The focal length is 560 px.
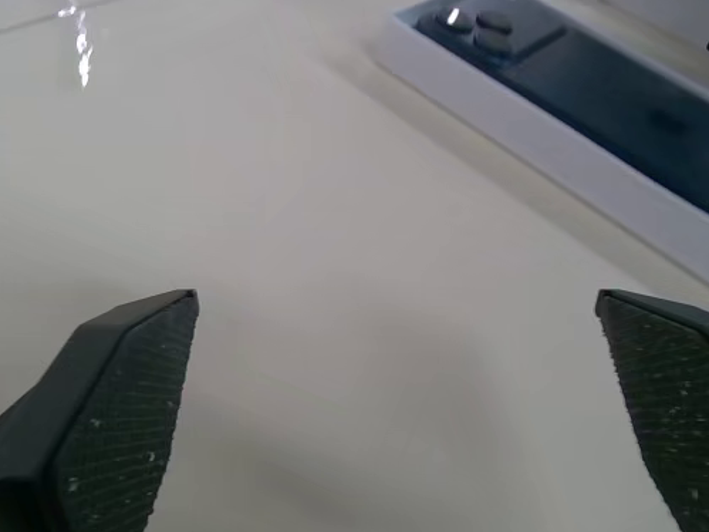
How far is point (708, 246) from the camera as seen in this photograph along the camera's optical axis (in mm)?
175

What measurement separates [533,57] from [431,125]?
0.155 feet

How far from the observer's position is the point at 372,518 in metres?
0.10

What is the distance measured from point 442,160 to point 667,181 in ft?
0.23

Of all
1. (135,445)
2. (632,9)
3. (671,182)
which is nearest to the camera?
(135,445)

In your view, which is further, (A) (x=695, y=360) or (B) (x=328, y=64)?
(B) (x=328, y=64)

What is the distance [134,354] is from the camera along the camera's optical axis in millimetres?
73

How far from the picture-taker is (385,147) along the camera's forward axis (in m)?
0.19

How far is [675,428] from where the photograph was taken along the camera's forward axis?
7.9cm

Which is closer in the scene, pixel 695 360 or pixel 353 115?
pixel 695 360

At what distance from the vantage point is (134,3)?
20.9cm

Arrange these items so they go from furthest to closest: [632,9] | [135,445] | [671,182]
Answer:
1. [632,9]
2. [671,182]
3. [135,445]

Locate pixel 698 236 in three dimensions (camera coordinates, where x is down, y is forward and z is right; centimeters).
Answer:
(-0.9, 17.5, 10.8)

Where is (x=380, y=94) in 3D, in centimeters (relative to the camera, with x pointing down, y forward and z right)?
(-6.5, 21.0, 1.0)

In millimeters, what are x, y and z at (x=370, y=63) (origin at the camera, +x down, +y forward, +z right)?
(-81, 222, 6)

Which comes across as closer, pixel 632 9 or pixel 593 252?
pixel 593 252

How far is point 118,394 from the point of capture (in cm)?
6.8

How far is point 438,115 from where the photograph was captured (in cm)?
21.0

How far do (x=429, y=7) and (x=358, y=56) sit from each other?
33mm

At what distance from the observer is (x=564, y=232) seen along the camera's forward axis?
18.4 centimetres

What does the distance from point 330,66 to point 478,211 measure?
0.276 ft

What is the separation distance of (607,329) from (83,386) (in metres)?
0.09

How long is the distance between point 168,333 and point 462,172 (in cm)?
13.2
